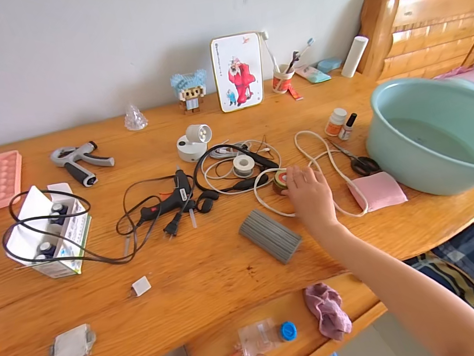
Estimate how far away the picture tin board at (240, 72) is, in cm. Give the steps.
Edge pixels: (235, 34), (235, 111)
Actual size: about 22.7 cm
Apparent size = 111 - 34 = 77 px
Focal length: about 230 px
Depth = focal length * actual size / apparent size = 230 * 22.7 / 77 = 67.8 cm
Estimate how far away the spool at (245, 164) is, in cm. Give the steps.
Edge pixels: (243, 154), (243, 178)
Actual size: about 5.7 cm
Apparent size = 178 - 154 = 24 px
Depth = focal length * actual size / apparent size = 230 * 5.7 / 24 = 54.6 cm
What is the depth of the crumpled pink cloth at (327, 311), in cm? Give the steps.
Edge pixels: (313, 284), (341, 339)
Actual size: about 12.3 cm
Apparent size = sqrt((341 - 313)^2 + (339 - 284)^2) = 62 px
Depth = focal length * actual size / apparent size = 230 * 12.3 / 62 = 45.6 cm
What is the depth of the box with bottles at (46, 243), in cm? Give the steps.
Edge pixels: (53, 184), (53, 278)
Actual size: about 15.9 cm
Apparent size = 278 - 184 = 94 px
Depth = focal length * actual size / apparent size = 230 * 15.9 / 94 = 38.9 cm
